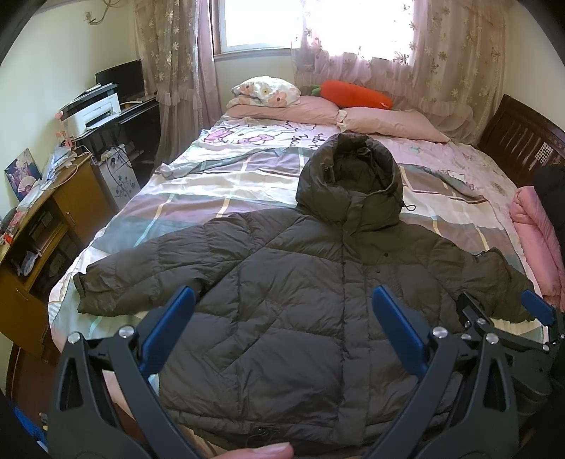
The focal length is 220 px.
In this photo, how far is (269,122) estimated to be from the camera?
108.6 cm

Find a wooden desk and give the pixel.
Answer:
[39, 226]

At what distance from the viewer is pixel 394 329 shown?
0.279ft

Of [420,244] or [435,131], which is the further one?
[435,131]

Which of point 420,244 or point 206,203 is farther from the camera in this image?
point 206,203

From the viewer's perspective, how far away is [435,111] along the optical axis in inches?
42.82

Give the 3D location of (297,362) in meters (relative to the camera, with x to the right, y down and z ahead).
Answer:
(0.021, 0.201, 0.276)

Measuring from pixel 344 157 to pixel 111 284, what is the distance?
2.297 ft

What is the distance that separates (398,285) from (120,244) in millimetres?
701

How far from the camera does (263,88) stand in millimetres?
1044

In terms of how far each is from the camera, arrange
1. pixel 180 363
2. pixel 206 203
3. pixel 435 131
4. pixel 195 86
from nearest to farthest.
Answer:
pixel 180 363, pixel 206 203, pixel 435 131, pixel 195 86

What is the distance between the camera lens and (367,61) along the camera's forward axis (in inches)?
40.47

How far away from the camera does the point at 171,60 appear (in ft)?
3.368

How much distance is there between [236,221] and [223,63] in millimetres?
1456

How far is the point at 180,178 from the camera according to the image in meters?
0.699

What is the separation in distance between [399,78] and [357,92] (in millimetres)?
351

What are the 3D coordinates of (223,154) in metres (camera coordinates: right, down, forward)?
(-0.241, -0.293, 0.820)

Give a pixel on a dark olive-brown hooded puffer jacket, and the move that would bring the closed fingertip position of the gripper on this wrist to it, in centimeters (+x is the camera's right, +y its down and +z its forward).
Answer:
(290, 282), offset (1.2, 6.9, 26.4)

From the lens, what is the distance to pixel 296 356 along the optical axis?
28.5cm
